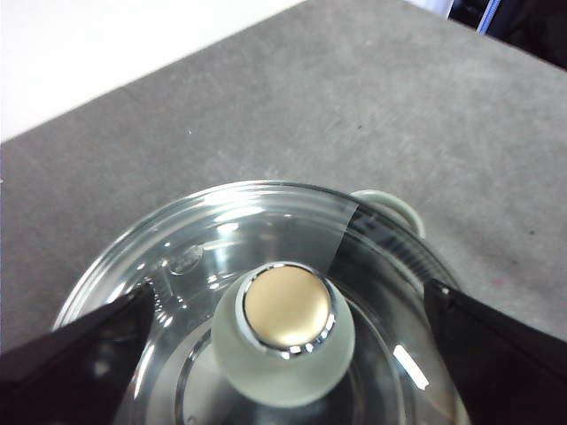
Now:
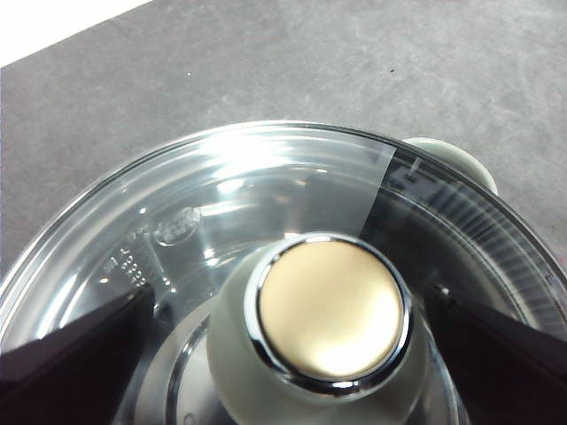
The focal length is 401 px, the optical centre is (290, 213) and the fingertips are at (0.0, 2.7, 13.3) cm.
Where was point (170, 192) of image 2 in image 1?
[183, 233]
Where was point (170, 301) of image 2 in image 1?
[182, 316]
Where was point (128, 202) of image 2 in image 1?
[155, 240]
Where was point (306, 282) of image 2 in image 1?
[273, 291]
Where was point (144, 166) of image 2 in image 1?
[166, 214]
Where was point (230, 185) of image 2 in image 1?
[227, 228]
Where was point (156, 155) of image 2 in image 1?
[173, 207]
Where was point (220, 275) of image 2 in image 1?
[218, 296]
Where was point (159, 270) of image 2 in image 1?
[170, 293]
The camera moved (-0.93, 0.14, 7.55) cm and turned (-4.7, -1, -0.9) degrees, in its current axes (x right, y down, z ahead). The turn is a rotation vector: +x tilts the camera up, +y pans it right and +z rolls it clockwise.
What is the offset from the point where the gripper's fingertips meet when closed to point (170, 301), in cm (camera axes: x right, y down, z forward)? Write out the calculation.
In image 1: (182, 316)
Lens distortion: small
With the camera's turn undone = (182, 316) rotated by (4.7, 1, 0.9) degrees = (190, 280)
Disparity in y = 280 - 301 = -21 px
Pixels from centre = 280 - 213 = 67 px
Depth = (focal length * move down - pixels from centre * move ahead) / disparity = (401 * 0.14 - 67 * 7.55) / (-21) = (56.14 - 505.85) / (-21) = -449.71 / (-21) = 21.4 cm
Right of the camera = (x - centre x) * depth / focal length = (170 - 290) * 21.4 / 401 = -6.4 cm
Down from the camera = (y - centre y) * depth / focal length = (301 - 213) * 21.4 / 401 = 4.7 cm
From the fingertips = (right, down, depth) - fingertips = (-6.4, 4.7, 21.4) - (0.0, 2.7, 13.3) = (-6.4, 2.0, 8.1) cm
Between the fingers? no
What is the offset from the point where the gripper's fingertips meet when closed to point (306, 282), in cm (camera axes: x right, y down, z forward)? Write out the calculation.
In image 1: (273, 291)
Lens distortion: small
With the camera's turn undone = (273, 291) rotated by (4.7, 1, 0.9) degrees = (279, 257)
Disparity in x = 279 - 306 = -27 px
Pixels from centre = 279 - 290 = -11 px
Depth = (focal length * move right - pixels from centre * move ahead) / disparity = (401 * (-0.93) - (-11) * 7.55) / (-27) = (-372.93 - (-83.05)) / (-27) = -289.88 / (-27) = 10.7 cm
Right of the camera = (x - centre x) * depth / focal length = (306 - 290) * 10.7 / 401 = 0.4 cm
Down from the camera = (y - centre y) * depth / focal length = (282 - 213) * 10.7 / 401 = 1.8 cm
From the fingertips = (right, down, depth) - fingertips = (0.4, 1.8, 10.7) - (0.0, 2.7, 13.3) = (0.4, -0.9, -2.6) cm
Between the fingers? maybe
